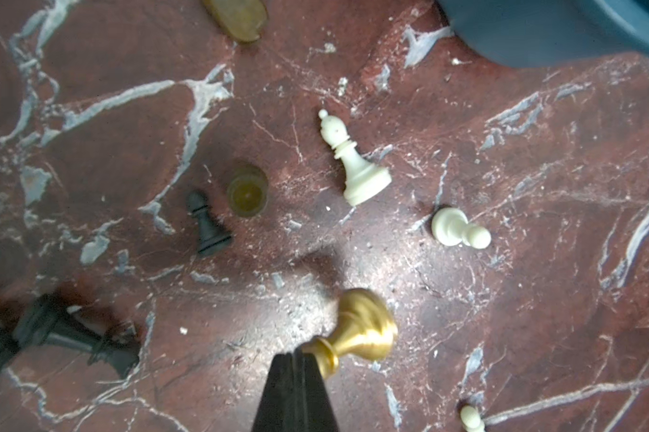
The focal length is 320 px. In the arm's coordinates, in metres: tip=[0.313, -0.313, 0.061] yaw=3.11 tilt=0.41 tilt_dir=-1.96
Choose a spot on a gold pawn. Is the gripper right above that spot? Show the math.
Gold pawn: pixel (365, 331)
Going straight down, the gripper lands at: (276, 296)
Offset right in the image ≈ 0.027 m
Offset up in the image ≈ 0.001 m
Image right, in the arm's axes = (cos(yaw), sin(yaw)) = (cos(3.11), sin(3.11)) = (-1.000, 0.032)
Image up, in the arm's axes = (-sin(yaw), cos(yaw)) = (-0.032, -1.000)
Move = offset right × image right + offset up × image up = 0.027 × (-1.000, 0.032) + 0.001 × (-0.032, -1.000) = (-0.027, 0.000) m
Goal = tip + move = (0.313, -0.313) + (-0.027, 0.000) = (0.286, -0.313) m
Length of the move = √((-0.027)² + 0.000²) = 0.027 m
Lined up (within 0.02 m)? 0.027 ≥ 0.02, so no
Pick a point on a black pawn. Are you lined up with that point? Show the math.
Black pawn: pixel (214, 237)
Going straight down, the gripper lands at: (276, 296)
Offset right in the image ≈ -0.024 m
Offset up in the image ≈ 0.029 m
Image right, in the arm's axes = (cos(yaw), sin(yaw)) = (cos(3.11), sin(3.11)) = (-1.000, 0.032)
Image up, in the arm's axes = (-sin(yaw), cos(yaw)) = (-0.032, -1.000)
Move = offset right × image right + offset up × image up = -0.024 × (-1.000, 0.032) + 0.029 × (-0.032, -1.000) = (0.023, -0.030) m
Goal = tip + move = (0.313, -0.313) + (0.023, -0.030) = (0.336, -0.343) m
Length of the move = √(0.023² + (-0.030)²) = 0.038 m
Lined up (within 0.02 m)? 0.038 ≥ 0.02, so no
